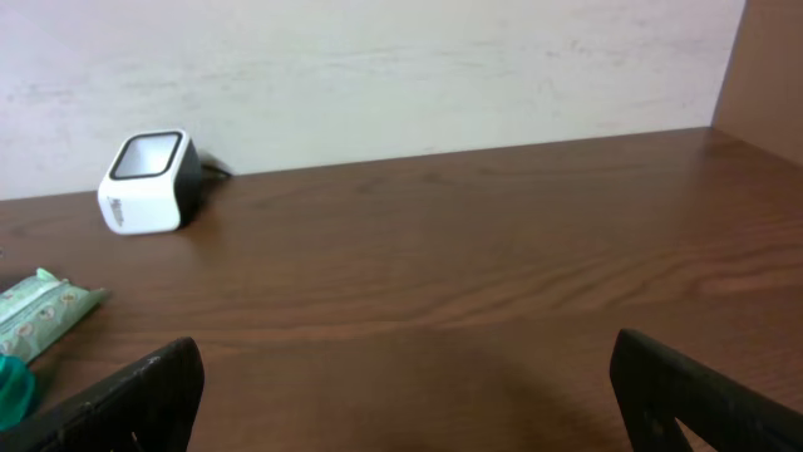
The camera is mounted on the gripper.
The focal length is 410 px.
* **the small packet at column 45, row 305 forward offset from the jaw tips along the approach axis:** 20.4 cm
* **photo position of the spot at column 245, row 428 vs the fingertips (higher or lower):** lower
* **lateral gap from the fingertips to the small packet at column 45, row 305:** left by 29.5 cm
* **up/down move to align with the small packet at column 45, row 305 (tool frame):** down by 13.0 cm
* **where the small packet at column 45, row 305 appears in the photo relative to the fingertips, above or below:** above
